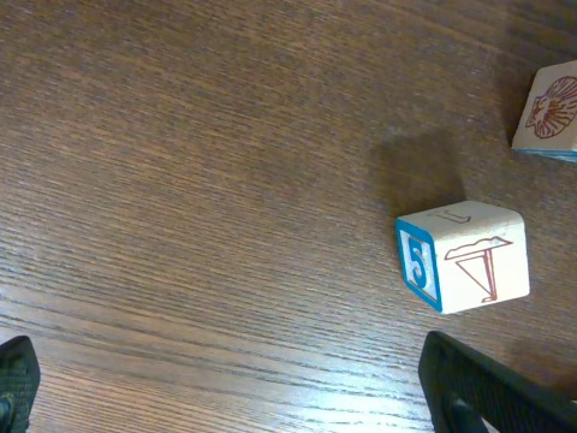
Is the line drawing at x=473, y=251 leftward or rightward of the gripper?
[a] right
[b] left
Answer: [a]
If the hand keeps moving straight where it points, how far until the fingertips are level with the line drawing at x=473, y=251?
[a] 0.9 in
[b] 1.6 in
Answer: [b]
